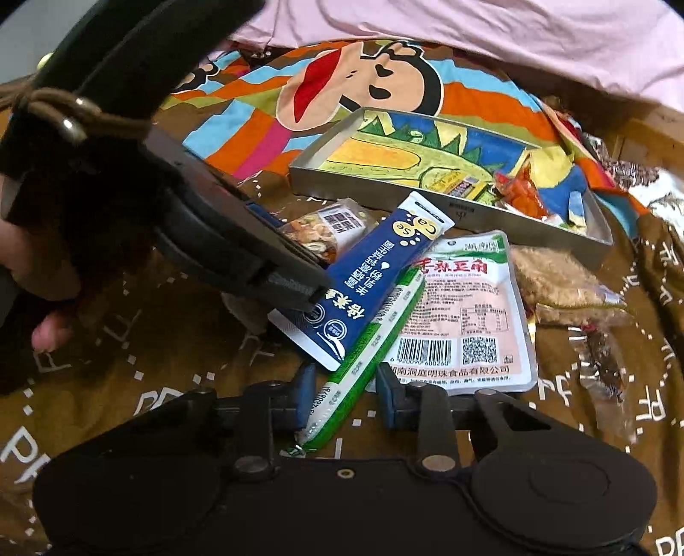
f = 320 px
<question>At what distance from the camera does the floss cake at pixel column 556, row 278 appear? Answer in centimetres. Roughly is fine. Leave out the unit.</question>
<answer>19</answer>
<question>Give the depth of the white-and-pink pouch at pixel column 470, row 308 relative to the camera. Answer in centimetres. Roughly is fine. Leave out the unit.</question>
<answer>19</answer>
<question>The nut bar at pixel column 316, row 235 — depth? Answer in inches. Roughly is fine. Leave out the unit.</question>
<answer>8</answer>
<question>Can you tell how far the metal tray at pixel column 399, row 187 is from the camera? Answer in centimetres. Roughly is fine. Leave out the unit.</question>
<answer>29</answer>
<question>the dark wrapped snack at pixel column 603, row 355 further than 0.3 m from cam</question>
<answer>Nope</answer>
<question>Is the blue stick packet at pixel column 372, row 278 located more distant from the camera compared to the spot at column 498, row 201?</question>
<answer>Nope</answer>
